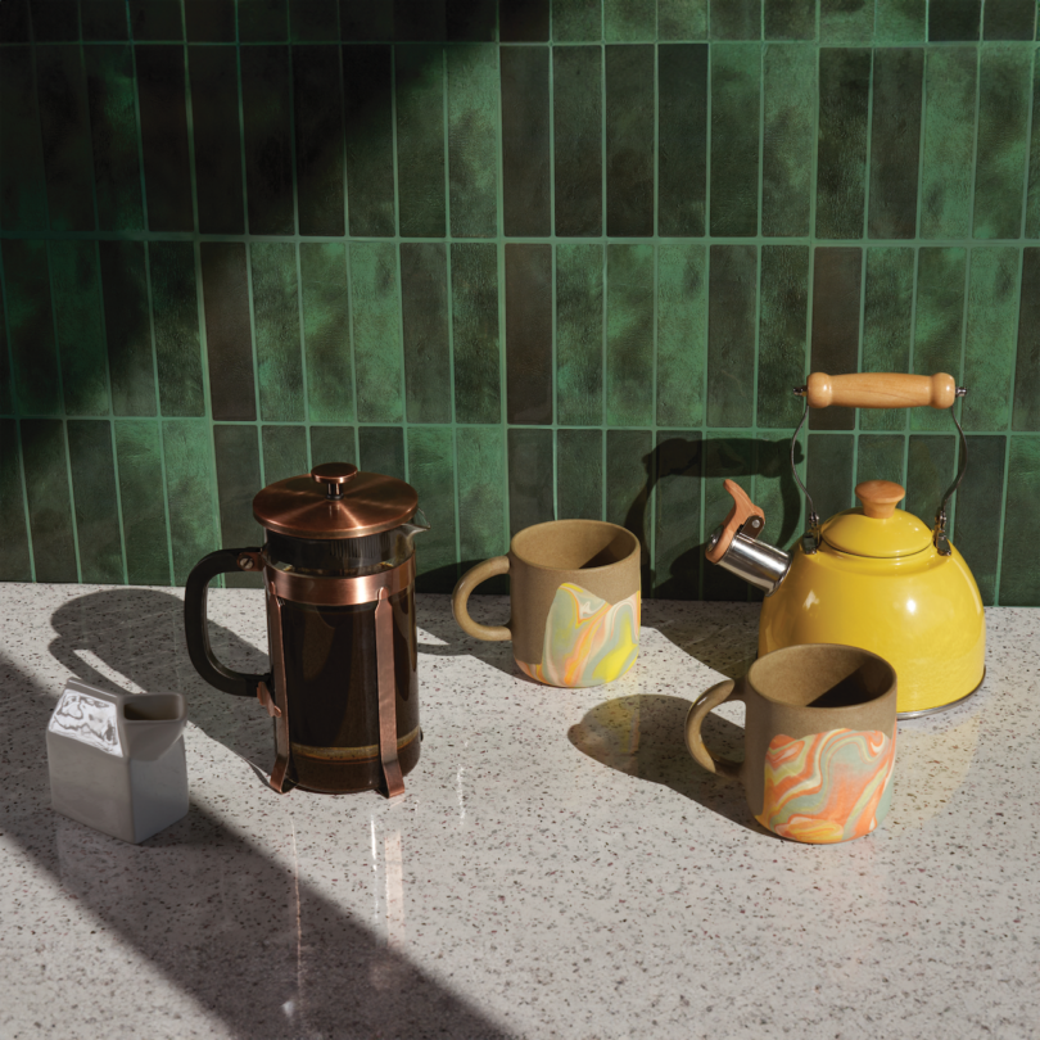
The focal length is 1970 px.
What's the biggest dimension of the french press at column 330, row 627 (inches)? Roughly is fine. I'd say 8 inches.
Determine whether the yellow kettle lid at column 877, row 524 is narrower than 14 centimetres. yes
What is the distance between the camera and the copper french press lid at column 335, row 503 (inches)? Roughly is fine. I'd estimate 50 inches.
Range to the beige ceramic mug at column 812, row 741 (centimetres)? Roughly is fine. 123 centimetres.
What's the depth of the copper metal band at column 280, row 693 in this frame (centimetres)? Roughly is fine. Estimated at 131 centimetres.
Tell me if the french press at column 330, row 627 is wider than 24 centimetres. no
